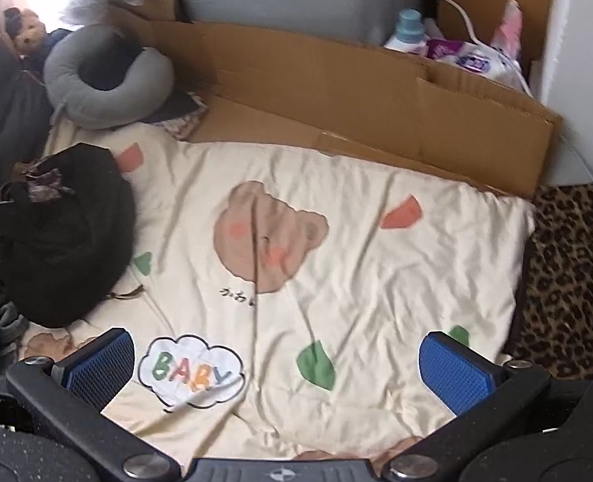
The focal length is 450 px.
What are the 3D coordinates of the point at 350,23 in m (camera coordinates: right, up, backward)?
(0.101, 0.394, -0.762)

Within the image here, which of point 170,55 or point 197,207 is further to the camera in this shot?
point 170,55

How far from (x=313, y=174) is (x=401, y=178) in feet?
0.540

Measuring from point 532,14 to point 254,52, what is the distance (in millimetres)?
594

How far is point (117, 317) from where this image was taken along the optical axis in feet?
2.439

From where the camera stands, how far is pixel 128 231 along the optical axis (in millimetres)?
812

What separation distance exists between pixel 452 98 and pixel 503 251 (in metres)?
0.258

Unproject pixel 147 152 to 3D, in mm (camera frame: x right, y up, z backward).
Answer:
(-308, 181, -897)

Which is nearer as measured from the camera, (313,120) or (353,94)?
(353,94)

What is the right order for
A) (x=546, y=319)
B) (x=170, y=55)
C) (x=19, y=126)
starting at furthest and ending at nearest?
(x=170, y=55)
(x=19, y=126)
(x=546, y=319)

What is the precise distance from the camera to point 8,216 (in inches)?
29.49

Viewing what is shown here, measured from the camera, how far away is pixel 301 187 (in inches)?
33.04

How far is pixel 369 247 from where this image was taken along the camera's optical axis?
74.9 centimetres

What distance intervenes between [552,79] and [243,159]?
0.589m

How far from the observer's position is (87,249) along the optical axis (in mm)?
725

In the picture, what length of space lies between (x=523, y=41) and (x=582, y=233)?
483 mm

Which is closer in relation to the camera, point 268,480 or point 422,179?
point 268,480

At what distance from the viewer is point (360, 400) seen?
615 millimetres

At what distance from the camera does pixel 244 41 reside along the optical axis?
86.5cm

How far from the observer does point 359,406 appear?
60.8cm

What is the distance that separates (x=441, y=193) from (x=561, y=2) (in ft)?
1.300

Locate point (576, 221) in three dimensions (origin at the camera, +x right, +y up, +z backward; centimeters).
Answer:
(43.6, 2.7, -61.4)

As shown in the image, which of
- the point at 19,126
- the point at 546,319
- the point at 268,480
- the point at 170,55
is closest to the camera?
the point at 268,480
